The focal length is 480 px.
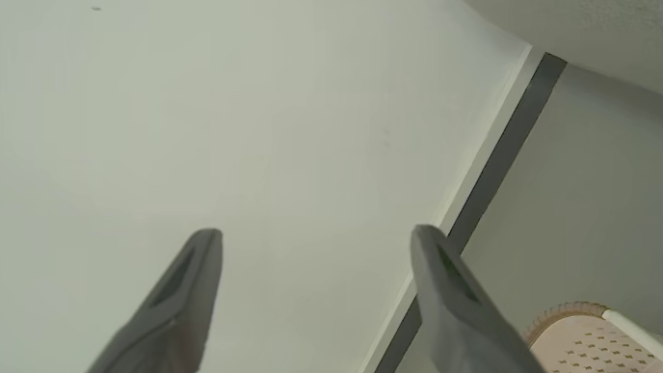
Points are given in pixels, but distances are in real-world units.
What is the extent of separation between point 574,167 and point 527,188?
0.272 ft

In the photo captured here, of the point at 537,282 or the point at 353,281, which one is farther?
the point at 353,281

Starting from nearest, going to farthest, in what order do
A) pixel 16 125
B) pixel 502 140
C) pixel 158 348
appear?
pixel 158 348 → pixel 16 125 → pixel 502 140

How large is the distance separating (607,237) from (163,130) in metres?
0.582

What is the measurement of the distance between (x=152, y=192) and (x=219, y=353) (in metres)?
0.316

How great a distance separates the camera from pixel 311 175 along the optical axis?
0.697 metres

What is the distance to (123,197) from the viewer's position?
655 millimetres

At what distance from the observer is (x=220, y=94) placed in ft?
2.056

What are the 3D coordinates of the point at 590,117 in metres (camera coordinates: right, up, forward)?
(0.349, 0.094, 0.636)

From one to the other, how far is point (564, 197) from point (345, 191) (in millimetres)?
309

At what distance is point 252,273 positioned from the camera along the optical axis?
2.440 ft

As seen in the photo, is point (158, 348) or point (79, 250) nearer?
point (158, 348)

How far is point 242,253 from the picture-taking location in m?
0.725

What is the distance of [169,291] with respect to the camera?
0.318ft

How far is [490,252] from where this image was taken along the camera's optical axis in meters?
0.748

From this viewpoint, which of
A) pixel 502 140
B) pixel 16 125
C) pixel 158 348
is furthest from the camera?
pixel 502 140

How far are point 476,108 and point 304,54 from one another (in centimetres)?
26.8

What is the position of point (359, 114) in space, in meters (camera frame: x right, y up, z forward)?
(0.040, 0.102, 0.674)

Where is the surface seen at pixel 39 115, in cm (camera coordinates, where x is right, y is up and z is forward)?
(-36.9, 9.0, 59.6)

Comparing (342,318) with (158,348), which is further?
(342,318)

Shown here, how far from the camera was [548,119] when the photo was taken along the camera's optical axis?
0.705 metres

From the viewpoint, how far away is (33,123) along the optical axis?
598mm

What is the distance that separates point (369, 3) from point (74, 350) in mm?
693
